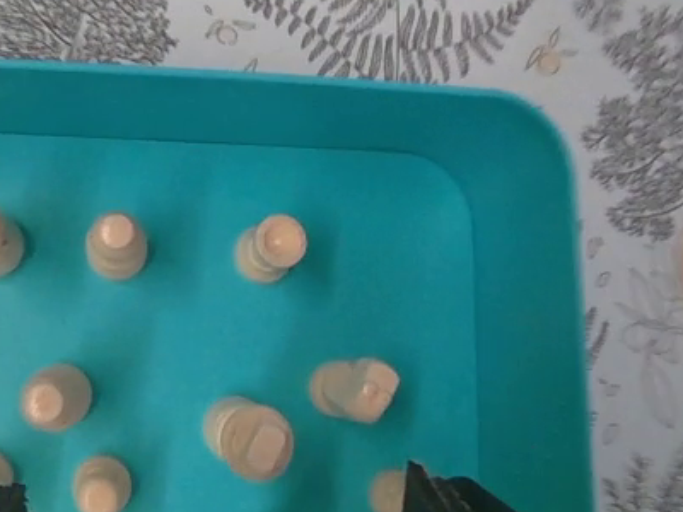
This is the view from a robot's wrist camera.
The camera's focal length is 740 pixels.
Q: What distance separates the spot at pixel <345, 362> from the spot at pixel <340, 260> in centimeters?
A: 3.6 centimetres.
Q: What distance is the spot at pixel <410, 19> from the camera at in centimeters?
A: 24.1 centimetres.
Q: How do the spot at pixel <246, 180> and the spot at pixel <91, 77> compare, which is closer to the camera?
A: The spot at pixel <91, 77>.
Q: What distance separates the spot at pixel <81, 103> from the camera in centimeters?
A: 17.4 centimetres.
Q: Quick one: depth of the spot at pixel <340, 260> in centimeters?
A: 22.0 centimetres.
